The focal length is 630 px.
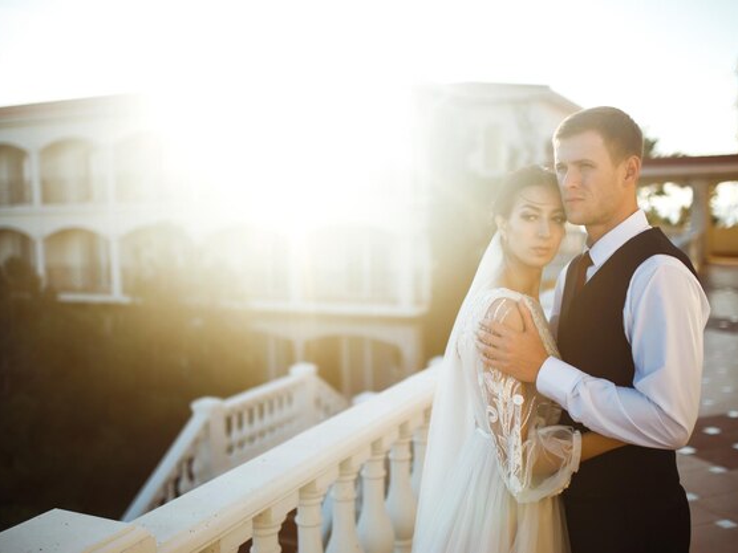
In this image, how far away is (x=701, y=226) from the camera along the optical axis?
22913 mm

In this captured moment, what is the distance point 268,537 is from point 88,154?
25597 millimetres

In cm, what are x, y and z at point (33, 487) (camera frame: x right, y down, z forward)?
(-619, 390, 1180)

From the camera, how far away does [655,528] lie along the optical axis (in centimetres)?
186

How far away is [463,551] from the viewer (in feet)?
6.89

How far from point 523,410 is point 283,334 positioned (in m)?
20.9

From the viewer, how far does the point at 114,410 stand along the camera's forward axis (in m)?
13.9

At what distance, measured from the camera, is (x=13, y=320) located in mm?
14524

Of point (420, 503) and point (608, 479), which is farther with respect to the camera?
point (420, 503)

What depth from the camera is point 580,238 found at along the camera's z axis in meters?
19.7

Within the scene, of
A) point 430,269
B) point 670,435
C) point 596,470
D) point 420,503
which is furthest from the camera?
point 430,269

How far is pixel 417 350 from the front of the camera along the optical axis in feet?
67.7

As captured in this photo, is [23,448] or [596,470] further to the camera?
[23,448]

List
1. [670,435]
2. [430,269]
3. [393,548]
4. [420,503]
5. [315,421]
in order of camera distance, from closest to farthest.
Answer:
[670,435]
[420,503]
[393,548]
[315,421]
[430,269]

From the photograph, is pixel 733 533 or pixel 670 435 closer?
pixel 670 435

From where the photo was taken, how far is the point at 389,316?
2076cm

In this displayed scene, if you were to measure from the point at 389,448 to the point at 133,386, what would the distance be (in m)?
12.4

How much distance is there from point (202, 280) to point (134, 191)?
1093 cm

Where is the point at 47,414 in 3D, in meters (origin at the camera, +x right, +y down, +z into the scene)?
(-6.65, 2.85, 13.20)

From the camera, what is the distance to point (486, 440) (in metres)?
2.15

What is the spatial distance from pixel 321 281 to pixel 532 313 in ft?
67.0

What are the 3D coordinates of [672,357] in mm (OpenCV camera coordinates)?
(786, 210, 1624)

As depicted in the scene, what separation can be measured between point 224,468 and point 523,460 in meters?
7.71
